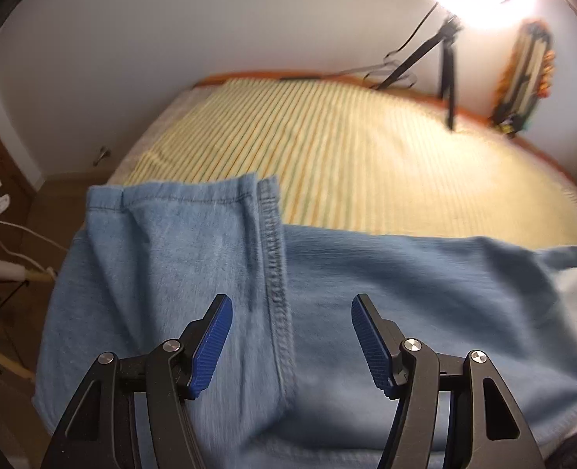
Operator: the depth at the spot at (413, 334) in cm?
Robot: 14.6
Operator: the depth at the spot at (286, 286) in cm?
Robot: 17.0
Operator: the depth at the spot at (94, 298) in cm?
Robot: 16.5
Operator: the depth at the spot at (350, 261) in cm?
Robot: 17.9
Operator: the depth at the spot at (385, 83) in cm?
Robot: 36.4
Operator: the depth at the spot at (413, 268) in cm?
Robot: 16.9
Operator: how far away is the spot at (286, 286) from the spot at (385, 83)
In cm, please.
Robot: 42.0
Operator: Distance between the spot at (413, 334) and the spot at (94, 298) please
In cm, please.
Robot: 27.4
